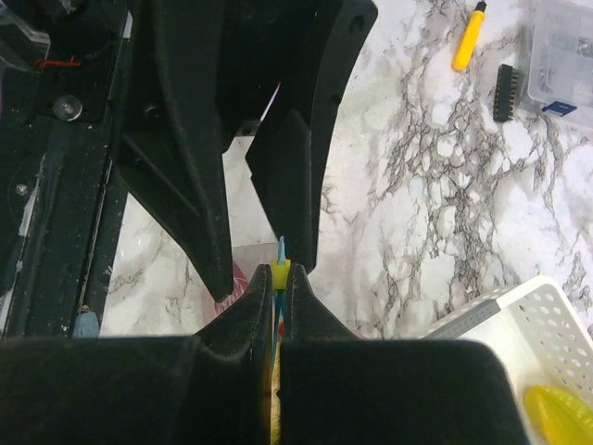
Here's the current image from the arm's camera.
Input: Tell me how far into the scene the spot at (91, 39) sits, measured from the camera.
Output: approx. 0.385 meters
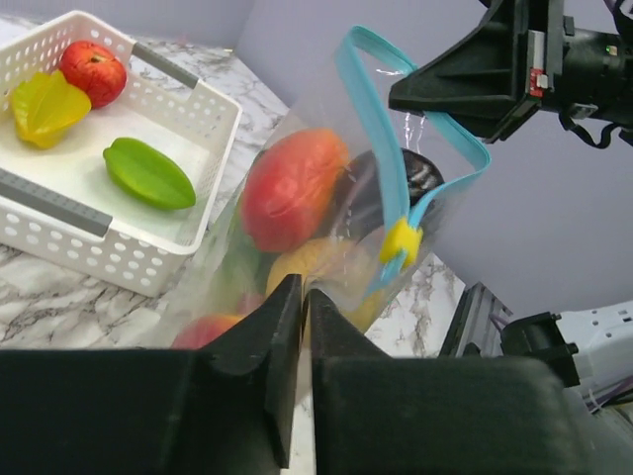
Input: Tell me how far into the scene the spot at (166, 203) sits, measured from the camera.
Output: approx. 0.391 meters
